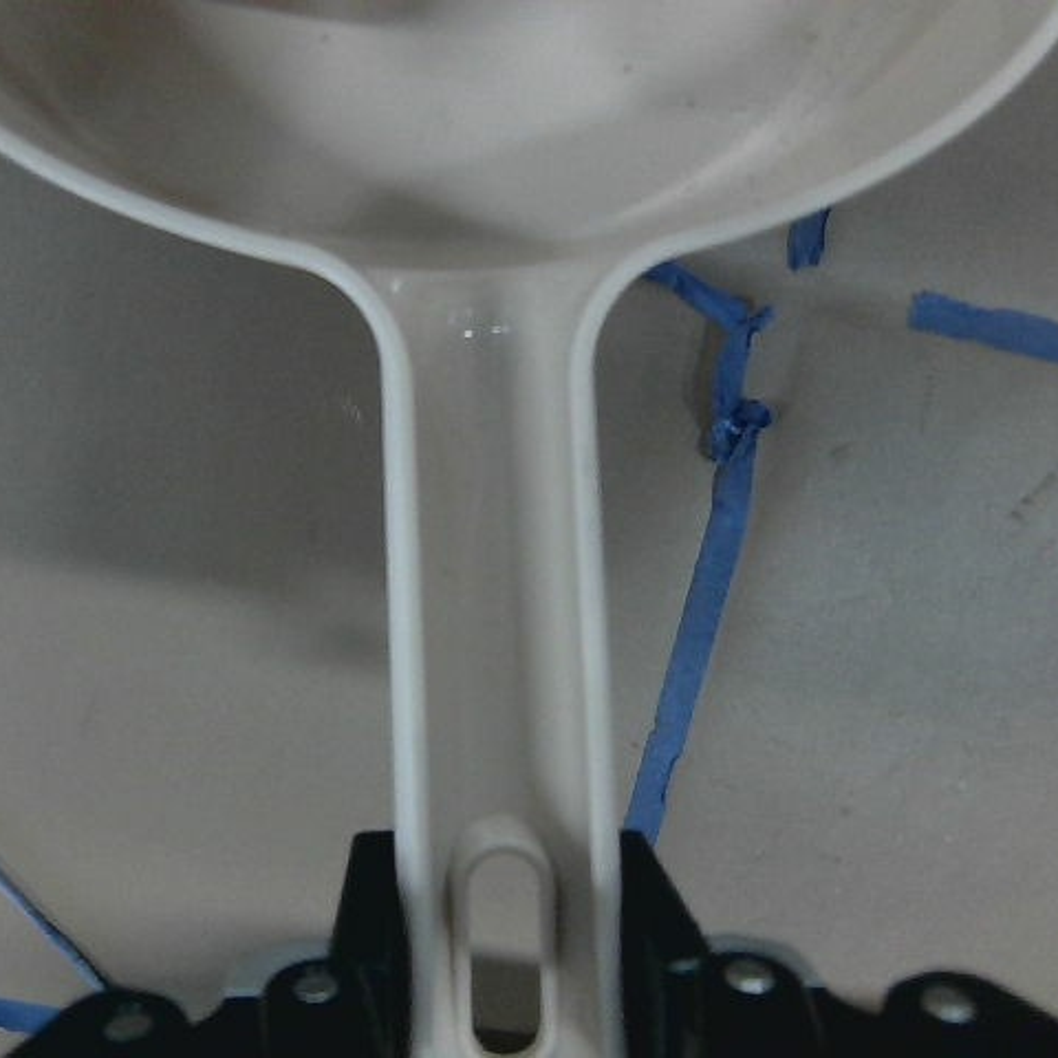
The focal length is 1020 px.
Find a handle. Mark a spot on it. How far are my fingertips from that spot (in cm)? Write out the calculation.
Where the fingertips would meet: pixel (497, 899), depth ≈ 16.0 cm
Handle: pixel (503, 761), depth ≈ 14.9 cm
Ahead = object depth − fingertip depth = 14.9 − 16.0 = -1.1 cm
Right of the fingertips ≈ 0.0 cm
Down from the fingertips ≈ -2.4 cm
Total distance = √(ahead² + right² + down²) = √((-1.1)² + 0.0² + (-2.4)²) = 2.6 cm
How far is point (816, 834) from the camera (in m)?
0.279
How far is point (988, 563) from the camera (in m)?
0.264
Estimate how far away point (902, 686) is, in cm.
27.1
